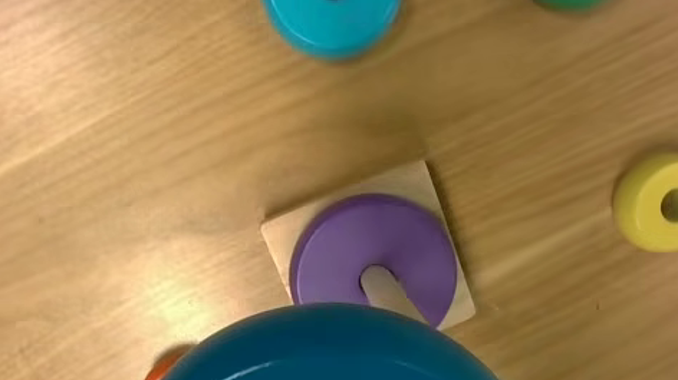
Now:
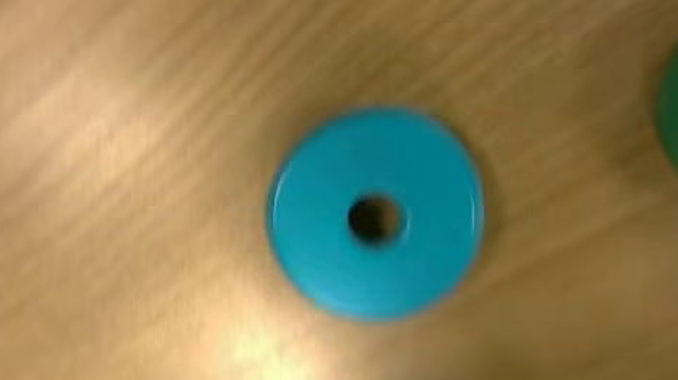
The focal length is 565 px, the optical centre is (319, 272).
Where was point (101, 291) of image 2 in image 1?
[131, 28]
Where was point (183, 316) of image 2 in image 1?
[190, 53]
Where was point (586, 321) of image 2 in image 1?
[459, 84]
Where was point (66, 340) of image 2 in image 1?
[99, 64]
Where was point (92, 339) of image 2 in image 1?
[120, 65]
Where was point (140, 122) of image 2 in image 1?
out of view
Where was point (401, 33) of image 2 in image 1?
out of view
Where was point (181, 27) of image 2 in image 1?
out of view
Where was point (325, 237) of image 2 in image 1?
out of view
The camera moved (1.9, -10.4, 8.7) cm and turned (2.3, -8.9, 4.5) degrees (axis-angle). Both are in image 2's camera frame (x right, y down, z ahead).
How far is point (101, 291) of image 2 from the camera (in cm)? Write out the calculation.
In image 1: (131, 28)
Lens distortion: small
With the camera's turn undone = (131, 28) rotated by (-2.3, 8.9, -4.5) degrees = (210, 75)
Disparity in y = 75 - 291 = -216 px
Pixels from centre = 75 - 272 = -197 px
Depth = (focal length · move down - pixels from centre · move ahead) / disparity = (565 · (-10.4) - (-197) · 8.7) / (-216) = (-5876 - (-1713.9)) / (-216) = -4162.1 / (-216) = 19.3 cm
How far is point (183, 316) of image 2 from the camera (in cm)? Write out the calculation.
In image 1: (190, 53)
Lens distortion: small
With the camera's turn undone = (190, 53) rotated by (-2.3, 8.9, -4.5) degrees = (266, 91)
Disparity in y = 91 - 316 = -225 px
Pixels from centre = 91 - 272 = -181 px
Depth = (focal length · move down - pixels from centre · move ahead) / disparity = (565 · (-10.4) - (-181) · 8.7) / (-225) = (-5876 - (-1574.7)) / (-225) = -4301.3 / (-225) = 19.1 cm
